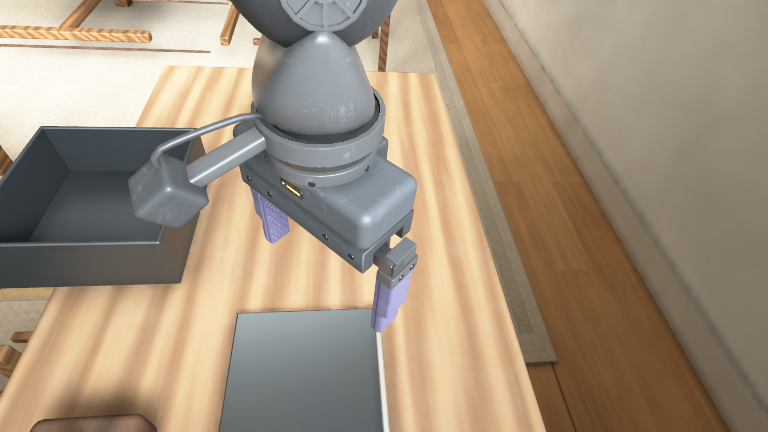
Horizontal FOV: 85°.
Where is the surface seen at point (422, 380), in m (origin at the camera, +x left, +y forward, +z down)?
(-0.046, 0.495, 0.195)

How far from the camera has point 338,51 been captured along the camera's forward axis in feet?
0.522

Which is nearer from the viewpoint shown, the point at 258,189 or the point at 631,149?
the point at 258,189

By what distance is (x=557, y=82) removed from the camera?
2.230 meters

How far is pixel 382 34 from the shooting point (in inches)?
84.97

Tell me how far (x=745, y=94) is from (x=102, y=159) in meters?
1.612

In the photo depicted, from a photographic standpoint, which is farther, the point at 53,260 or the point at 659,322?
the point at 659,322

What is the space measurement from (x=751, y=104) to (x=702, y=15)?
365mm

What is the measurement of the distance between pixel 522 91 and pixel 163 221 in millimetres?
2518

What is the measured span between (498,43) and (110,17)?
2.478 meters

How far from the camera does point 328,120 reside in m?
0.182

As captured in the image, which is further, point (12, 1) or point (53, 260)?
point (12, 1)

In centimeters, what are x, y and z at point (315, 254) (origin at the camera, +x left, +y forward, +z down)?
(9.9, 60.3, 5.6)

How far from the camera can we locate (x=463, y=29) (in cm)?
290.5

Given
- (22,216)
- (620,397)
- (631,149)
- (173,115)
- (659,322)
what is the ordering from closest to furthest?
(22,216), (173,115), (620,397), (659,322), (631,149)

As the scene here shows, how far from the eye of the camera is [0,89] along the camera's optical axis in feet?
6.664

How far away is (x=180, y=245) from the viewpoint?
55.2cm

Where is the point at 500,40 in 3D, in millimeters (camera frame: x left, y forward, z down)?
(-792, 2839, -1193)

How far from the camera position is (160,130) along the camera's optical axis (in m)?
0.622

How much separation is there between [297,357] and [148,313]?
0.201m

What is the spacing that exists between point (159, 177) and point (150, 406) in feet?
1.258

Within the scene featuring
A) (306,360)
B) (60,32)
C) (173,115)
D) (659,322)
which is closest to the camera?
(306,360)

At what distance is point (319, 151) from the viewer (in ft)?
0.647
